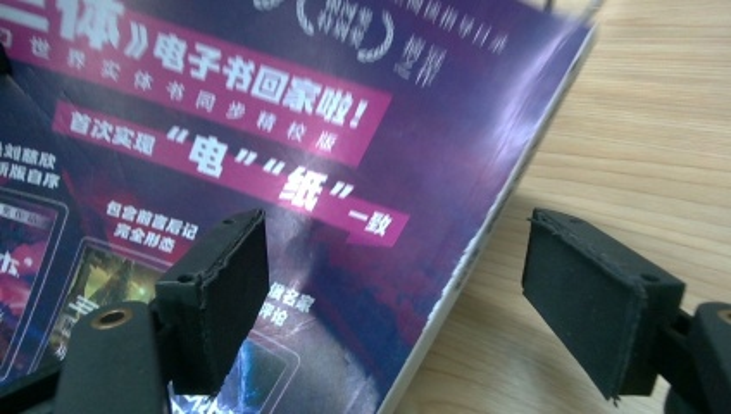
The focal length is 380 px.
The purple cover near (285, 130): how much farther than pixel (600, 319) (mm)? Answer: 50
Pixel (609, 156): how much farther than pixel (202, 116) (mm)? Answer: 33
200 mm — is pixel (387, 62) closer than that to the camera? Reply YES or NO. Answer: YES
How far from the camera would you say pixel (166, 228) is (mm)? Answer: 124
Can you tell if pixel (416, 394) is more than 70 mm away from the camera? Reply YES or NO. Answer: YES
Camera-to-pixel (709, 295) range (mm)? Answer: 113
